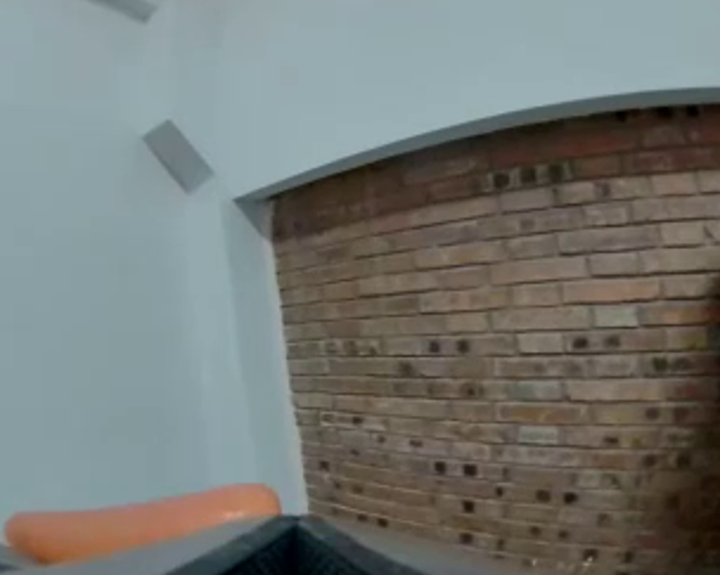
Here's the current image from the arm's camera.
**Question:** Pixel 467,296 and pixel 252,294: which one is nearer to the camera? Answer in a sentence.
**Answer:** I'd say pixel 467,296.

**Question:** Distance to pixel 332,211 exceeds distance to pixel 67,486 by how much? Report lengths in cm. Tell me briefly.
**Answer:** Approximately 48.7 cm.

**Question:** Range to pixel 31,358? Report lengths in cm. Answer in a sentence.
**Answer:** It's 58.6 cm away.

